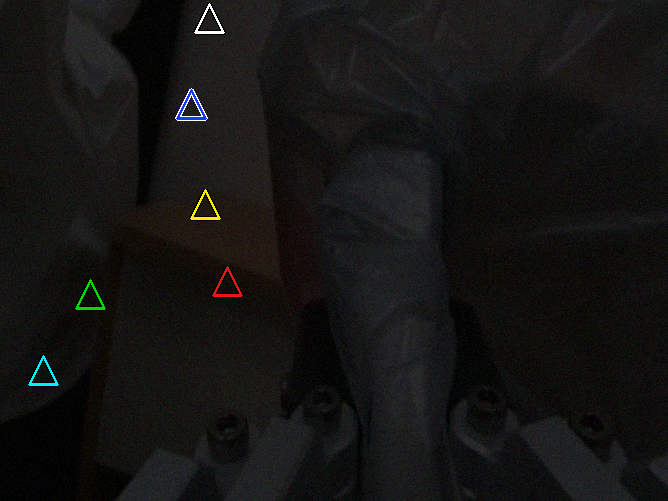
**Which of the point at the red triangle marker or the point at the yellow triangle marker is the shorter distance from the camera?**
point at the red triangle marker

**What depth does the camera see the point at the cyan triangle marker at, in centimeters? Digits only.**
40.4

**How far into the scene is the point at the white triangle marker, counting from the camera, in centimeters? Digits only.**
66.1

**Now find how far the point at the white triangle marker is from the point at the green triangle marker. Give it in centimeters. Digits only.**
34.0

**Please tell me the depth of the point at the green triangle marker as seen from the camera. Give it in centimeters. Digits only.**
46.8

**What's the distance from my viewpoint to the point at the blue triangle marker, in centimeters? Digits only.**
67.3

